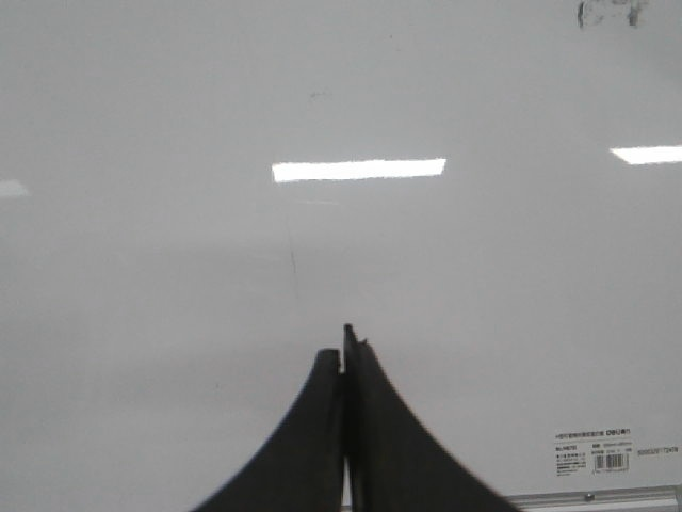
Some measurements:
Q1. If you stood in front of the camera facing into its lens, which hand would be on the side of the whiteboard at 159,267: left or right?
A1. Right

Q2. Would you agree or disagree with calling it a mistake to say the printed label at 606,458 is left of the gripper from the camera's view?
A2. Agree

